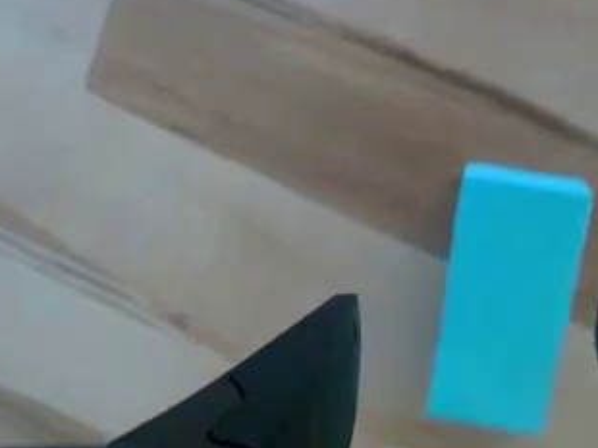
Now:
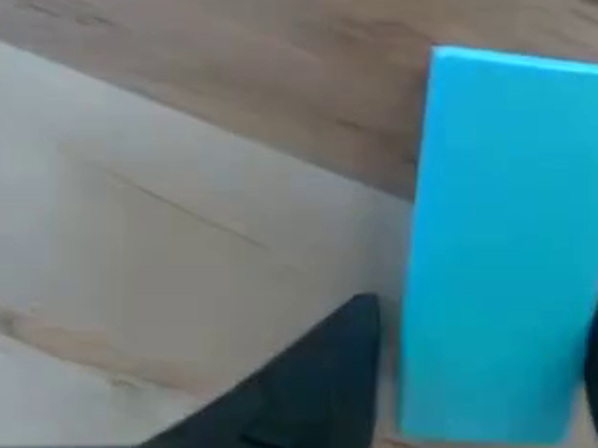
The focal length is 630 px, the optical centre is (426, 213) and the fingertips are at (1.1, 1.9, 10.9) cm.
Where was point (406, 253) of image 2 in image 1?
[442, 296]
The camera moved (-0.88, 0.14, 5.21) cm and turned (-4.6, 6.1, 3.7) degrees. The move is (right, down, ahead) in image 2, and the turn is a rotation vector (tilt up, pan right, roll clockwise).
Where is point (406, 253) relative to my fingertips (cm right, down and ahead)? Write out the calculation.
Match in image 1: (442, 296)
Lens distortion: small
Corrected for the turn = (442, 296) rotated by (4.6, -6.1, -3.7) degrees = (379, 246)
Parallax in x = 379 - 406 = -27 px
Pixels from centre = 379 - 426 = -47 px
Depth = (focal length * move right - pixels from centre * move ahead) / parallax = (630 * (-0.88) - (-47) * 5.21) / (-27) = (-554.4 - (-244.87)) / (-27) = -309.53 / (-27) = 11.5 cm
Right of the camera = (x - centre x) * depth / focal length = (406 - 426) * 11.5 / 630 = -0.4 cm
Down from the camera = (y - centre y) * depth / focal length = (253 - 213) * 11.5 / 630 = 0.7 cm
Offset = (right, down, depth) - fingertips = (-0.4, 0.7, 11.5) - (1.1, 1.9, 10.9) = (-1.5, -1.2, 0.6) cm
Would closing now pinch that exact spot? maybe
